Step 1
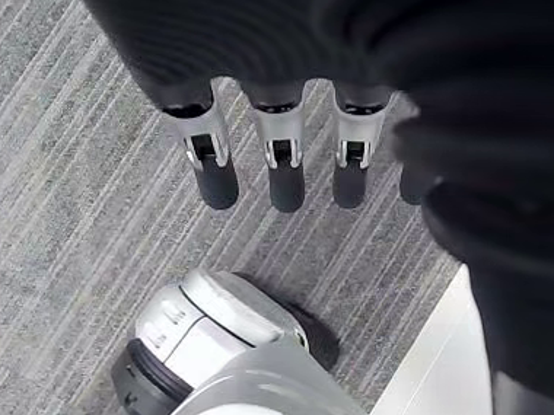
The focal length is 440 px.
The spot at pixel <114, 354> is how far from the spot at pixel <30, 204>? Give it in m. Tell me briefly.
Around 0.204 meters, point to point.
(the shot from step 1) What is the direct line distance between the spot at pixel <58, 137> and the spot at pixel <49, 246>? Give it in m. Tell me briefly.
The distance is about 0.130 meters.
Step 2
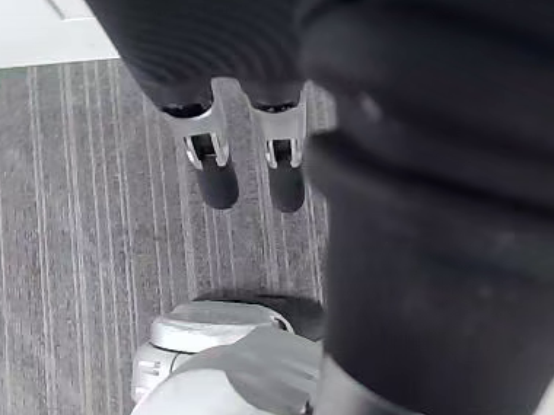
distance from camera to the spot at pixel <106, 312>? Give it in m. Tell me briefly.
Its depth is about 0.591 meters.
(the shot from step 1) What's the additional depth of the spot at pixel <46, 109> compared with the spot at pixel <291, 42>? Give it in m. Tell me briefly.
Approximately 0.495 meters.
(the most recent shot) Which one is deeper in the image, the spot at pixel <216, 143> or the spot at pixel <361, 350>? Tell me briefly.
The spot at pixel <216, 143> is further away.
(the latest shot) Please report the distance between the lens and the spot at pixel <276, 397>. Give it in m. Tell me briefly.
The depth is 0.141 meters.
